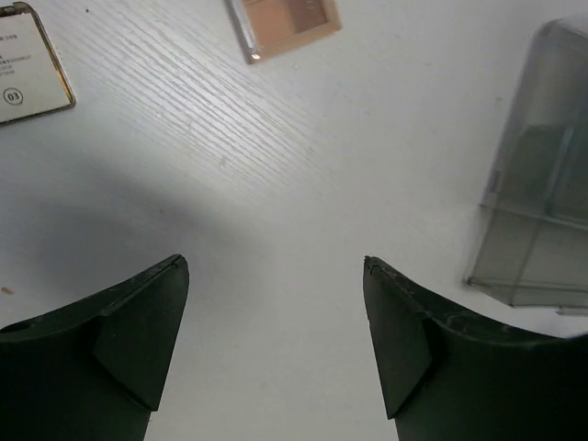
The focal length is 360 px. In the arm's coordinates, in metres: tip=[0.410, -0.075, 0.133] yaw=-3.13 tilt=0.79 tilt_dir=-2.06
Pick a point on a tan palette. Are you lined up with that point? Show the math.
Tan palette: pixel (284, 23)
Going straight down, the gripper lands at: (207, 216)
Gap right in the image ~ 0.052 m
Gap up in the image ~ 0.126 m
Image right, in the arm's axes = (cos(yaw), sin(yaw)) = (cos(-3.13), sin(-3.13)) = (-1.000, -0.012)
Image up, in the arm's axes = (-sin(yaw), cos(yaw)) = (0.012, -1.000)
Move = gap right * image right + gap up * image up = 0.052 * (-1.000, -0.012) + 0.126 * (0.012, -1.000) = (-0.050, -0.127) m
Target = tip + move = (0.410, -0.075) + (-0.050, -0.127) = (0.360, -0.202) m
Distance to move = sqrt((-0.050)**2 + (-0.127)**2) = 0.136 m
Lined up (within 0.02 m)? 0.136 >= 0.02, so no
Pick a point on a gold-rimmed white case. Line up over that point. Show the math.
Gold-rimmed white case: pixel (28, 65)
Going straight down, the gripper lands at: (207, 216)
Gap right in the image ~ -0.092 m
Gap up in the image ~ 0.089 m
Image right, in the arm's axes = (cos(yaw), sin(yaw)) = (cos(-3.13), sin(-3.13)) = (-1.000, -0.012)
Image up, in the arm's axes = (-sin(yaw), cos(yaw)) = (0.012, -1.000)
Move = gap right * image right + gap up * image up = -0.092 * (-1.000, -0.012) + 0.089 * (0.012, -1.000) = (0.093, -0.088) m
Target = tip + move = (0.410, -0.075) + (0.093, -0.088) = (0.503, -0.163) m
Distance to move = sqrt(0.093**2 + (-0.088)**2) = 0.128 m
Lined up before the move (within 0.02 m)? 0.128 >= 0.02, so no
